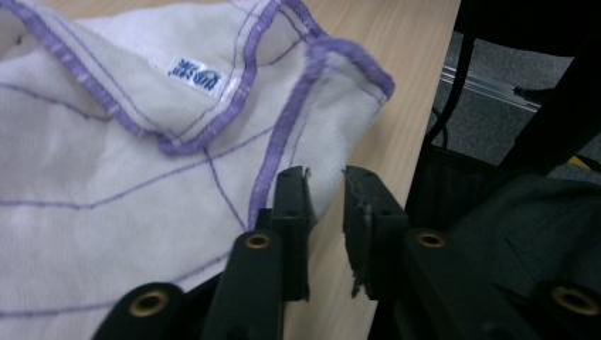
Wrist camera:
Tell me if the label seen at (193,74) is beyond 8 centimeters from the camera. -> yes
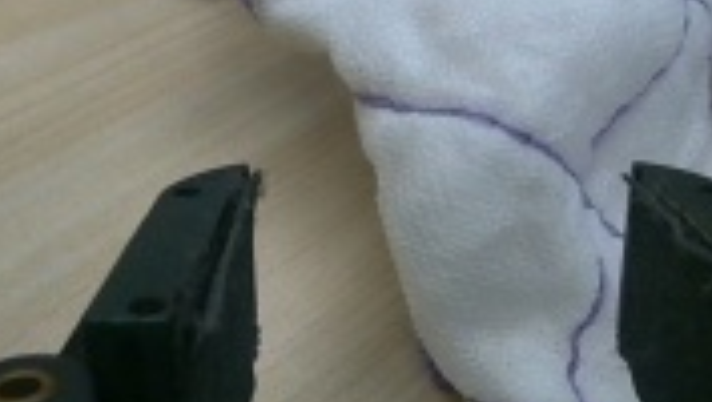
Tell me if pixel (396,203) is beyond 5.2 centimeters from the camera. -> yes
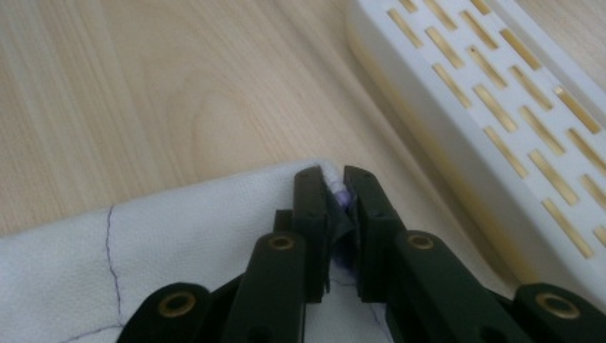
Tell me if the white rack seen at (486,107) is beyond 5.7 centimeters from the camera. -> yes
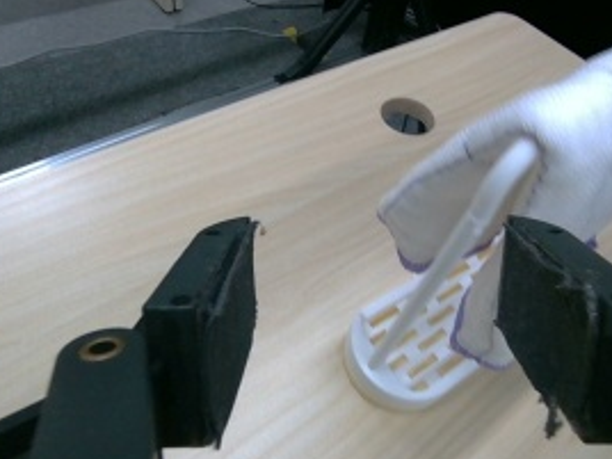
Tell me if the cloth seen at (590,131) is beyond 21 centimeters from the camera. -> no
